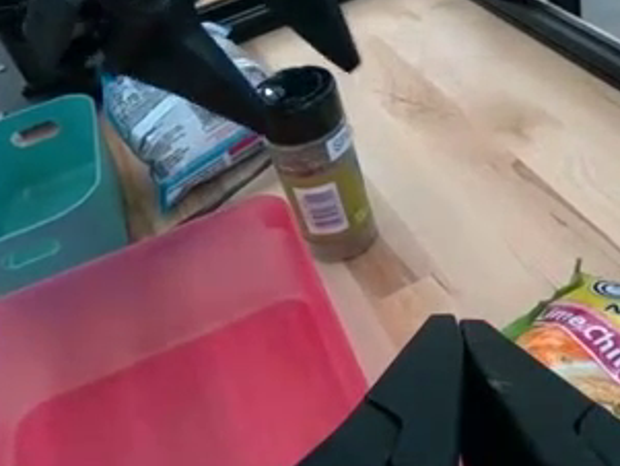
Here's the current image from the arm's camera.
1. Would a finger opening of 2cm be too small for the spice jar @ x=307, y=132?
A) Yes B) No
A)
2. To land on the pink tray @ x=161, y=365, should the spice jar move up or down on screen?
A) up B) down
B)
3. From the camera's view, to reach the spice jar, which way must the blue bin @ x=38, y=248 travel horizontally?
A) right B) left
A)
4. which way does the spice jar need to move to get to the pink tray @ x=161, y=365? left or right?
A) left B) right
A)
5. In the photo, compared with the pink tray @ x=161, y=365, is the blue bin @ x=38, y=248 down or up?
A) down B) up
B)
